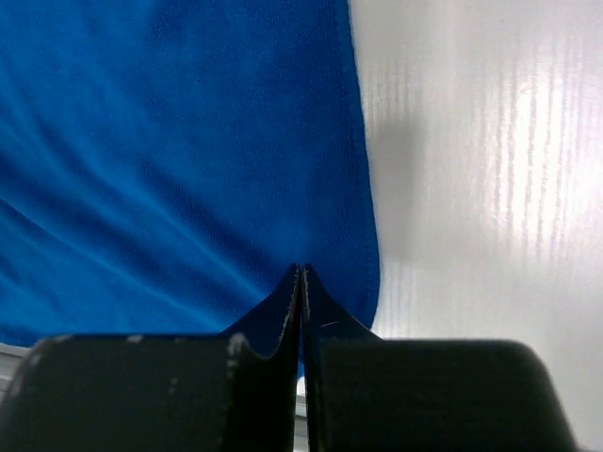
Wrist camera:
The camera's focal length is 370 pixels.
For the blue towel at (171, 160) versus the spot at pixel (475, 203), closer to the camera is the spot at pixel (475, 203).
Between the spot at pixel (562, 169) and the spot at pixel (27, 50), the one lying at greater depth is the spot at pixel (27, 50).
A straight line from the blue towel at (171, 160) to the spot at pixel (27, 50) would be 97 millimetres long.
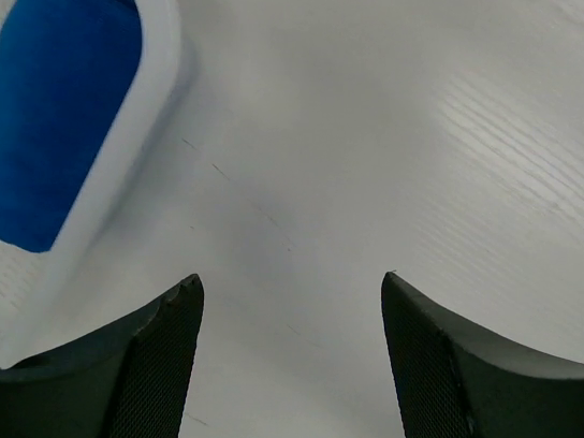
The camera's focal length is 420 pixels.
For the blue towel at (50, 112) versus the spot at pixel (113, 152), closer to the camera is the blue towel at (50, 112).
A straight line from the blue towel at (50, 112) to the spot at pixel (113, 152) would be 54 millimetres long.
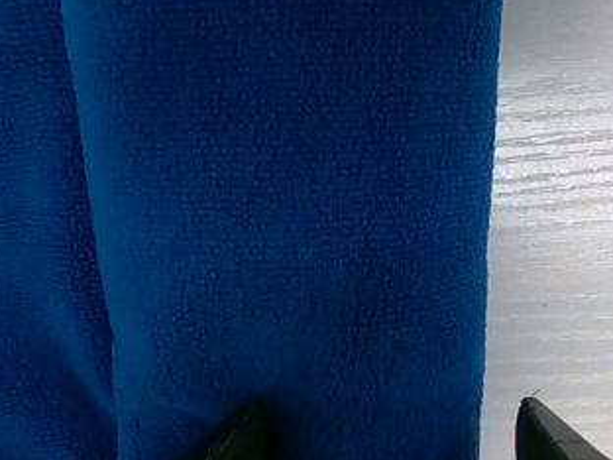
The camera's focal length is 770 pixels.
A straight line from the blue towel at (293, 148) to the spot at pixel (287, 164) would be 3 millimetres long.
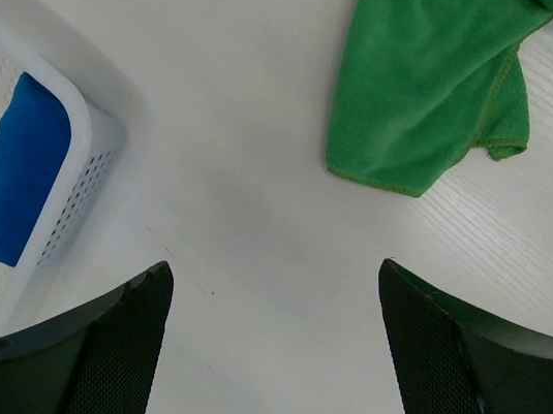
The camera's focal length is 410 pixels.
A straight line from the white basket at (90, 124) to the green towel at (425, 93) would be 226 millimetres long.
